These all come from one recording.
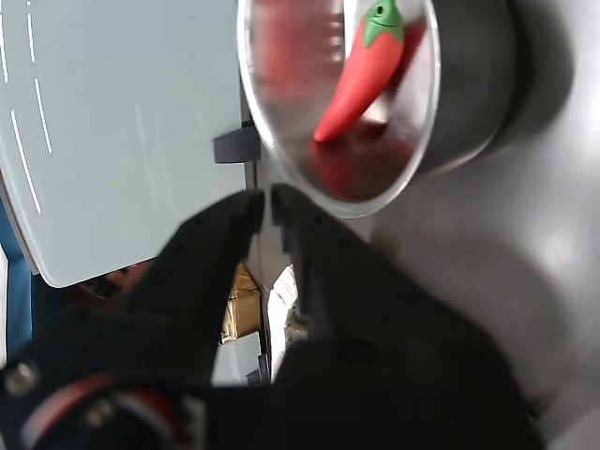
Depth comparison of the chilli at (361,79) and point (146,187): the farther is point (146,187).
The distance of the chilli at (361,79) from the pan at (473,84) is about 4.9 inches.
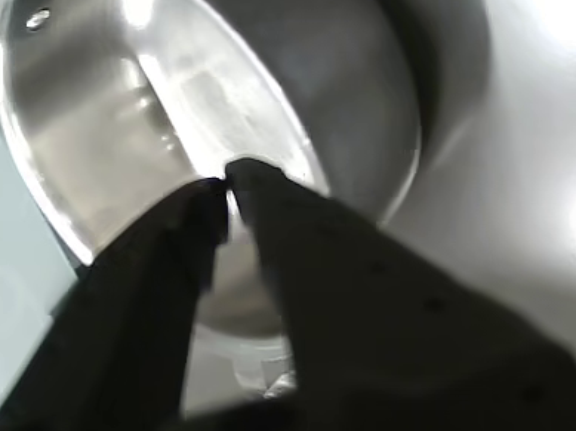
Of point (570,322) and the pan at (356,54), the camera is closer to the pan at (356,54).
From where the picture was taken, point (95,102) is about 14.0 inches away.
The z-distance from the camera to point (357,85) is 9.0 inches.
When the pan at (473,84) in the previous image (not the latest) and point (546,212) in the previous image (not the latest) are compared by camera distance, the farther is point (546,212) in the previous image (not the latest).
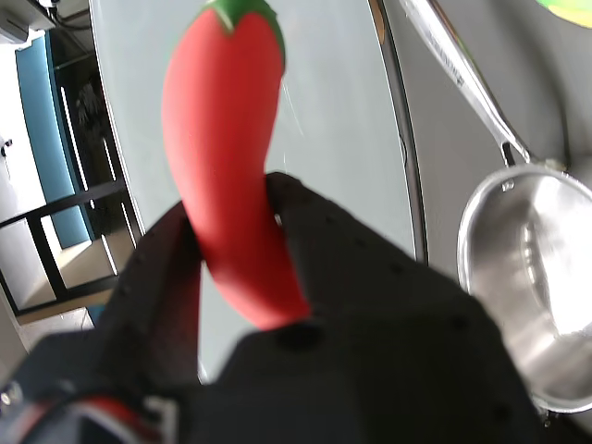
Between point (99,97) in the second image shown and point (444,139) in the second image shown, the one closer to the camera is point (444,139) in the second image shown.
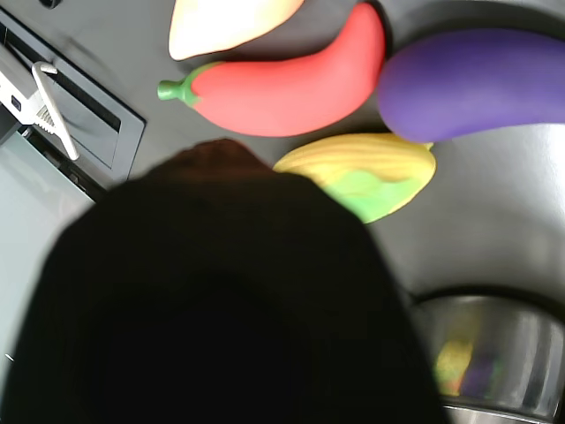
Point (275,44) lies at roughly 7.1 inches from the camera.
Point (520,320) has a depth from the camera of 8.7 inches.
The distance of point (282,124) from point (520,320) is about 8.6 inches.
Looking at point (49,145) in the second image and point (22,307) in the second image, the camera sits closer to point (49,145) in the second image.
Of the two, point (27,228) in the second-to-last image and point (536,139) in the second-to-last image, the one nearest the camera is point (536,139) in the second-to-last image.
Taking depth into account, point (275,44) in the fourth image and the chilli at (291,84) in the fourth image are 1.2 inches apart.
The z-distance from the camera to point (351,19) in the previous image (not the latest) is 18.7 inches.
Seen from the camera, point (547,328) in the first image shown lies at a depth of 9.2 inches.
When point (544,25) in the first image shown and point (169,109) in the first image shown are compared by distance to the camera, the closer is point (544,25) in the first image shown.
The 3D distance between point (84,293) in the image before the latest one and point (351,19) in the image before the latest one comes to 127.9 inches.
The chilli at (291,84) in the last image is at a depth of 6.6 inches.
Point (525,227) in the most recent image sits 7.5 inches from the camera.
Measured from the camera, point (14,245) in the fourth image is 15.7 inches away.
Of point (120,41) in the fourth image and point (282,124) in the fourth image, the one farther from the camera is point (120,41) in the fourth image.
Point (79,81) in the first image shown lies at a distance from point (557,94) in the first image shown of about 20.0 inches.
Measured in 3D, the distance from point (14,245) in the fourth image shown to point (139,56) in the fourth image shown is 13.0 inches.
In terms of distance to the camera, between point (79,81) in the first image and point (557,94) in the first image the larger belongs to point (79,81) in the first image.
